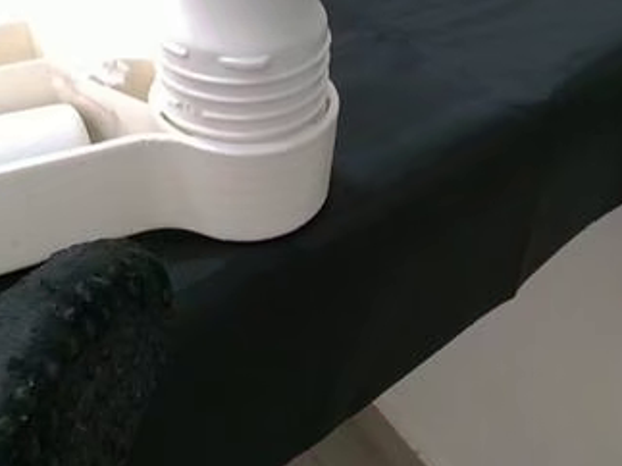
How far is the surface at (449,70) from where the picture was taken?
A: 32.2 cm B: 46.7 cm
A

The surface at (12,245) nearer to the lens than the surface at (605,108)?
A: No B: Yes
B

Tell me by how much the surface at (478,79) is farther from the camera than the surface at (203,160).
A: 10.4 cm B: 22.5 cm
A

